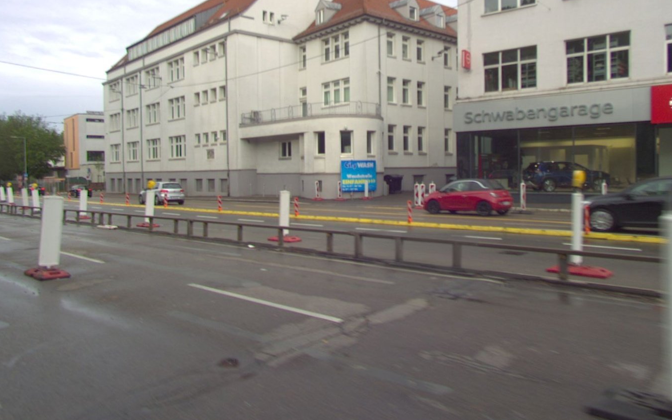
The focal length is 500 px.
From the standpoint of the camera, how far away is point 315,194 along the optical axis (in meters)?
35.6

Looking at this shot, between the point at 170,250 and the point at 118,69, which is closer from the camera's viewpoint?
the point at 170,250

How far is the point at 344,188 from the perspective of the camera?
1357 inches

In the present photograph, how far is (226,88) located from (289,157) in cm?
840

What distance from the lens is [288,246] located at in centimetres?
1081

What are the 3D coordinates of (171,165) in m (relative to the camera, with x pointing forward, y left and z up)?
(50.23, 16.63, 4.40)

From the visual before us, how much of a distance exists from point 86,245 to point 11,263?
116 inches

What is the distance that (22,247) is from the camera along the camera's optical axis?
1160cm

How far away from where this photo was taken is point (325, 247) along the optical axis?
11146mm

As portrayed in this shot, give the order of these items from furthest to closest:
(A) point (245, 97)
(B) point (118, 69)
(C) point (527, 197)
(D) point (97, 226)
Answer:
(B) point (118, 69)
(A) point (245, 97)
(C) point (527, 197)
(D) point (97, 226)

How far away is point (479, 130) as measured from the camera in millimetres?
27366

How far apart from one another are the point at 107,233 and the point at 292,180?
25.1m

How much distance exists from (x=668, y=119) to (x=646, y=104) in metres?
1.13

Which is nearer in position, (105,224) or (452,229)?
(452,229)

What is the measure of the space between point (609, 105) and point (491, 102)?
5.68 m

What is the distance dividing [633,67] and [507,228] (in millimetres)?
15108

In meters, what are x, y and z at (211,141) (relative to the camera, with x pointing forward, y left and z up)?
(44.35, 11.19, 5.96)

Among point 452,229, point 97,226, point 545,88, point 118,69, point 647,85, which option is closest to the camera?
point 452,229

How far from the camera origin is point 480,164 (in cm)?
2902

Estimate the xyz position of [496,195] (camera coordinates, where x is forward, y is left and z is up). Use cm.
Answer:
(1891, -606, 57)

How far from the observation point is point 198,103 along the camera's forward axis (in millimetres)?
45440

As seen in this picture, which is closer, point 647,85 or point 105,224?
point 105,224

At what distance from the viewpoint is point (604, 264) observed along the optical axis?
7905mm
